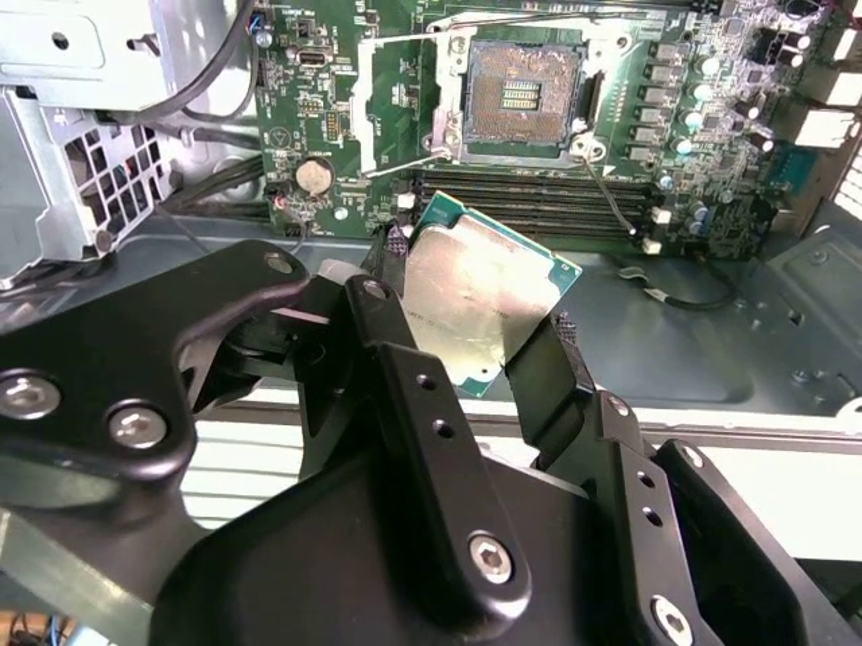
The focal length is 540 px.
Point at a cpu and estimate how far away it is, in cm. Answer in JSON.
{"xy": [493, 290], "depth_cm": 14.9}
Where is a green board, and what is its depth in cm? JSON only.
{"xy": [674, 136], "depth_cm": 29.3}
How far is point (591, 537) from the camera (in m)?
0.08
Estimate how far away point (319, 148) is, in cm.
30.3
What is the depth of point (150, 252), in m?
0.31
